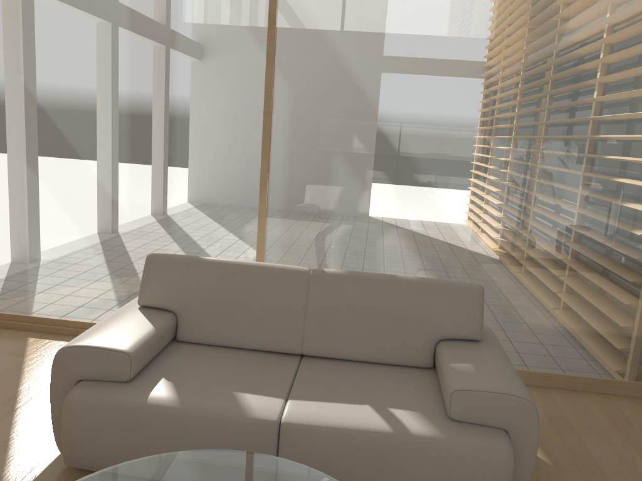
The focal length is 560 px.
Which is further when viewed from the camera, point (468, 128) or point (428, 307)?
point (468, 128)

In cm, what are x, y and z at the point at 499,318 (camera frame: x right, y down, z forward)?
(116, 51, 361)

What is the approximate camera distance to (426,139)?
11.3 ft

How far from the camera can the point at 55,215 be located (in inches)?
151

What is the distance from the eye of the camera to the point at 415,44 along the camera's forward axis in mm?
3361

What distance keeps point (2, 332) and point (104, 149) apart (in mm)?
1500

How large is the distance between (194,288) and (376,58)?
1765 mm

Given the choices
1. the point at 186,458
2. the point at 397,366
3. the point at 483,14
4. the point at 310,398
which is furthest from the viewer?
the point at 483,14

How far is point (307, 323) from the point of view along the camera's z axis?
2.79 metres

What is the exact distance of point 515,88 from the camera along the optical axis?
3.35 meters

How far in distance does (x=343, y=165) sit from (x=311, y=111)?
39 centimetres

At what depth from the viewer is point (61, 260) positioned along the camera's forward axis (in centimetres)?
389

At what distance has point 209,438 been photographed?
7.28ft

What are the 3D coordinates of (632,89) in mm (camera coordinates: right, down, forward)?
(1837, -890, 3282)

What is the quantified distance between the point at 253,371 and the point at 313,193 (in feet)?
4.52

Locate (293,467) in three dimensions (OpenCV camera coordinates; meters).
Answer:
(-0.10, 0.80, 1.97)

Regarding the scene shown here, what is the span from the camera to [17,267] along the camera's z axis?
393cm

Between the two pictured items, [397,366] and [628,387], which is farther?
[628,387]

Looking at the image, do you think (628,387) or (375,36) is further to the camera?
(628,387)

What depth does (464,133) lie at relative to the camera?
3.42 metres

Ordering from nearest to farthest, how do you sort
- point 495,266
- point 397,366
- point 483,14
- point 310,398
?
1. point 310,398
2. point 397,366
3. point 483,14
4. point 495,266

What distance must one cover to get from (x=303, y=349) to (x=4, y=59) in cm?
279

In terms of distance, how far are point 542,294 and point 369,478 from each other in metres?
1.94
